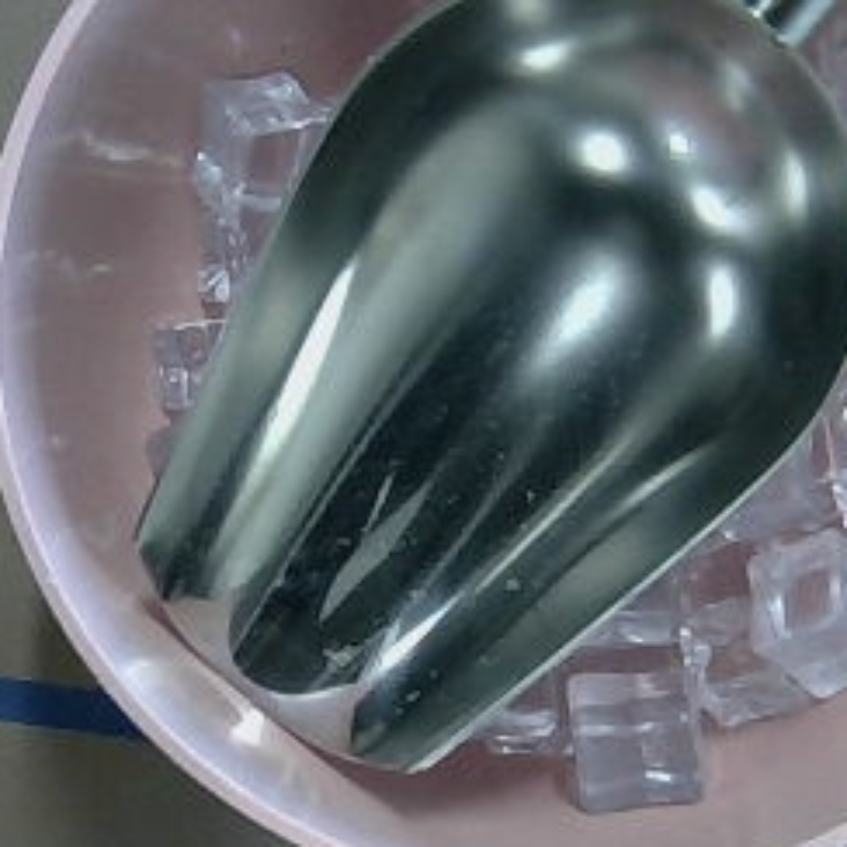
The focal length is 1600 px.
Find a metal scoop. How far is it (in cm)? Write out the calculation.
Pixel: (550, 310)
Opposite edges: (330, 126), (828, 388)
Span in pixels = sqrt((828 - 330)^2 + (388 - 126)^2) = 563 px
Real span: about 9.7 cm
Distance = focal length * real span / span in pixels = 1600 * 9.7 / 563 = 27.6 cm
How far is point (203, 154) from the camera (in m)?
0.326
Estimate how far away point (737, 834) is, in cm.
28.7
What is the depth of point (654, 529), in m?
0.286
